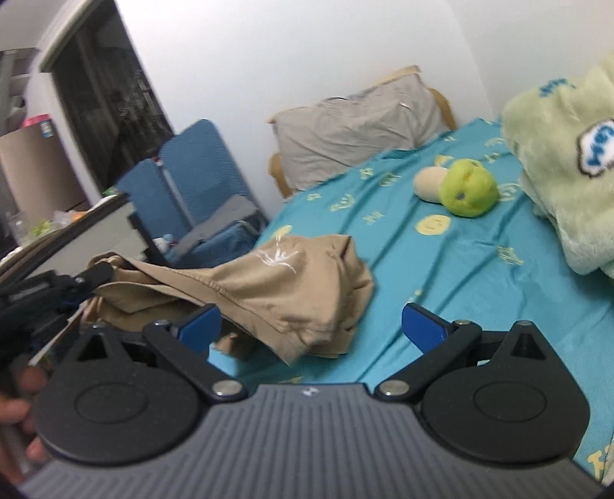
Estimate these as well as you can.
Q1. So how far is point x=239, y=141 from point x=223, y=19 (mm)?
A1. Roughly 640 mm in a straight line.

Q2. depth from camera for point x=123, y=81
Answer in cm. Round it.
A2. Somewhere near 130 cm.

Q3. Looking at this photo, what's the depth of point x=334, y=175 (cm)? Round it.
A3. The camera is 106 cm from point x=334, y=175.

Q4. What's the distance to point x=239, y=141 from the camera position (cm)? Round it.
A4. Roughly 130 cm.

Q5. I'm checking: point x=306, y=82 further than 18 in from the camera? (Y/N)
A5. Y.

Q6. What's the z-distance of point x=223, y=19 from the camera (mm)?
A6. Maybe 1015 mm.

